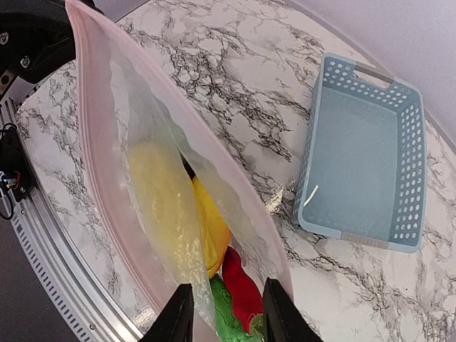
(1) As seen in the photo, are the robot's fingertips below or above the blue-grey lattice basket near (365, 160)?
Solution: In the photo, the robot's fingertips are below the blue-grey lattice basket near (365, 160).
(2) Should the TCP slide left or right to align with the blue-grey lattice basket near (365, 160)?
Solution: Right for the blue-grey lattice basket.
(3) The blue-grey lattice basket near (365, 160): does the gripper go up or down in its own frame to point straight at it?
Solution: Move down.
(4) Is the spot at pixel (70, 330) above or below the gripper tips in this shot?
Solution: The spot at pixel (70, 330) appears below the gripper tips in the shot.
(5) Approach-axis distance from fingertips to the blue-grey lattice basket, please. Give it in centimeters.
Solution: That'd be 29.5 centimeters.
